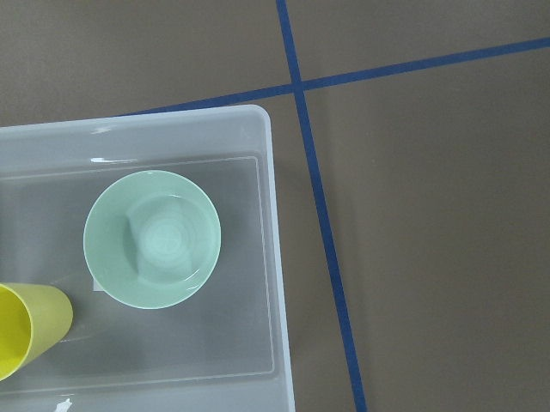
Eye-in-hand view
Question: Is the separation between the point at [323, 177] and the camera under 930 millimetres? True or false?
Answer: True

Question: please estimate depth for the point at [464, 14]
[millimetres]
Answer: 406 millimetres

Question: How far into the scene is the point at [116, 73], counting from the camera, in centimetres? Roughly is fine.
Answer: 40 centimetres

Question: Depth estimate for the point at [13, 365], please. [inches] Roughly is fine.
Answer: 13 inches

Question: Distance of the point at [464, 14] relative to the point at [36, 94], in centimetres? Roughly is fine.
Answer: 44 centimetres

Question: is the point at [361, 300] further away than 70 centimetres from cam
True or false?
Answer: False

